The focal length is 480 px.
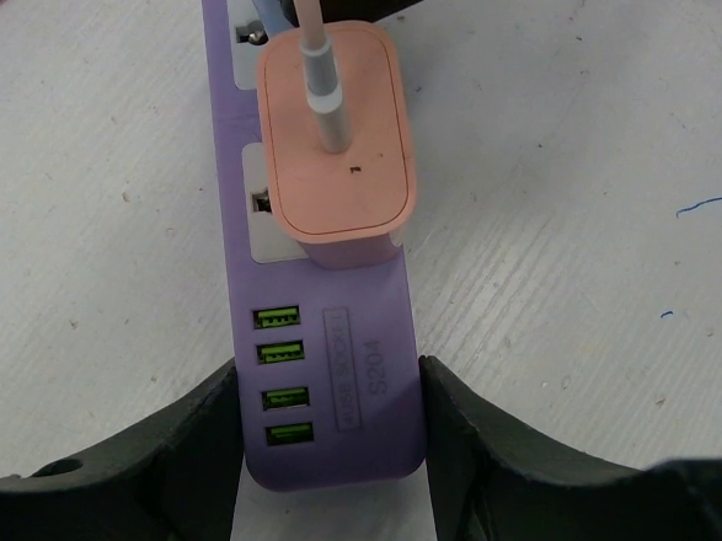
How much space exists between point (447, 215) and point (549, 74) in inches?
2.67

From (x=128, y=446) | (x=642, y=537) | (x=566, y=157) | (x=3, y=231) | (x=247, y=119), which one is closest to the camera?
(x=642, y=537)

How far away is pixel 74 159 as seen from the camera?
0.158m

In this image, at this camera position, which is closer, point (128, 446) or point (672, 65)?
point (128, 446)

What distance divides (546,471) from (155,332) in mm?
128

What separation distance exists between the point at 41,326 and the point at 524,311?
0.159 meters

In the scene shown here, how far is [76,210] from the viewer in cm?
15.6

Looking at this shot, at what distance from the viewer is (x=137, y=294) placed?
0.154 meters

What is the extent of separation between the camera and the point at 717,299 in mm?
173

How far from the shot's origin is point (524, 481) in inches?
2.27

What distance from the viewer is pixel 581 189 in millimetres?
174

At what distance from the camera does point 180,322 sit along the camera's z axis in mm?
154

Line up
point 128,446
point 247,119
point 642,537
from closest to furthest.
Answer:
point 642,537, point 128,446, point 247,119

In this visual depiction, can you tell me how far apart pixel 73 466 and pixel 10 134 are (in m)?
0.133

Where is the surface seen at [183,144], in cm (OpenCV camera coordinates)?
(-5.9, -4.2, 16.2)

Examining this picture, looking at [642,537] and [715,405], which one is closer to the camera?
[642,537]

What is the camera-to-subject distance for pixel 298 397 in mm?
121

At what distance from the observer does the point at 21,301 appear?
15.1cm

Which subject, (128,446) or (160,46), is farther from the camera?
(160,46)

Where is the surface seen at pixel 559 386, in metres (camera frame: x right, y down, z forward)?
(0.069, 0.040, 0.164)

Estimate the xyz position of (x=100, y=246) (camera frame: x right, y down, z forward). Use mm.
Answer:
(-84, -8, 155)

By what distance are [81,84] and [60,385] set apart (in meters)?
0.099

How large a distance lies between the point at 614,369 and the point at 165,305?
155 millimetres
